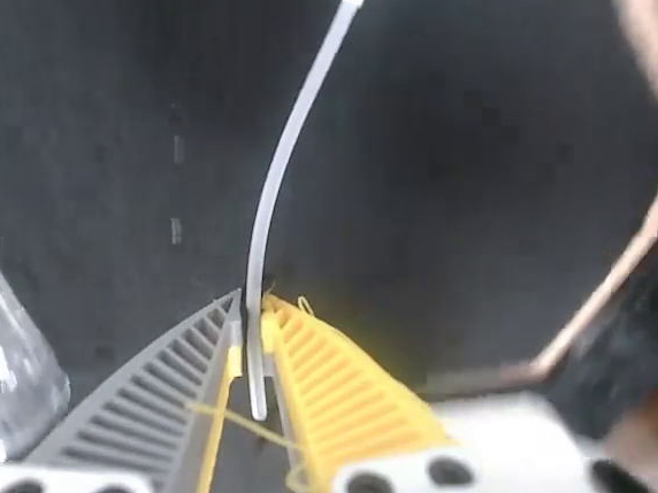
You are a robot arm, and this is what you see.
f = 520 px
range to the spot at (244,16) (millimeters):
144
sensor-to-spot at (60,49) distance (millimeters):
145
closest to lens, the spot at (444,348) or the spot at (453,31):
spot at (453,31)
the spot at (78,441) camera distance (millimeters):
81
